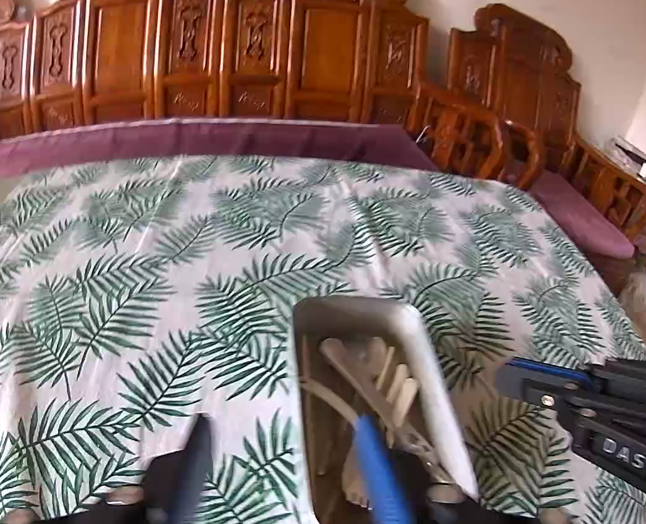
Between pixel (x=424, y=101) and pixel (x=7, y=243), which is further from where the shot was taken?

pixel (x=424, y=101)

Distance of pixel (x=377, y=288) relative to pixel (x=519, y=350)? Measure in millimeters. Just the number.

192

From where the camera is, is pixel (x=317, y=107) the more distant one compared to pixel (x=584, y=385)?

Yep.

How far is pixel (x=584, y=385) to pixel (x=424, y=101)? Measure in millimeters. Just the number.

1269

Pixel (x=519, y=350) farther than pixel (x=264, y=487) by? Measure in millimeters. Just the number.

164

Distance, pixel (x=7, y=243) to pixel (x=264, y=487)? Measure in millimeters. Just the number.

488

What's the depth of pixel (x=377, y=288) in this frame? Measure in millimeters. Just the number.

446

